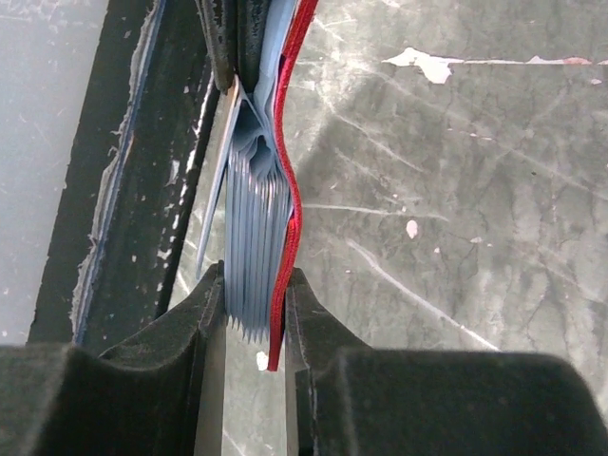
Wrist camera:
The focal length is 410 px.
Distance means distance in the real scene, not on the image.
how far away is the spot at pixel (454, 191) from the spot at pixel (54, 301)

Approximately 28.0 centimeters

Does the gap between the lens and the spot at pixel (54, 301) exceed 10 centimeters?

Yes

How far into the scene is the spot at pixel (78, 237), counting from the camera?

Approximately 28.8 centimeters

Are the camera and the spot at pixel (231, 145) more than 25 centimeters apart?

No

Depth of the spot at pixel (454, 191) from the viewer?

Approximately 19.8 centimeters

Depth ordering question: the spot at pixel (16, 247) in front of the spot at pixel (263, 239) relative to the camera?

No

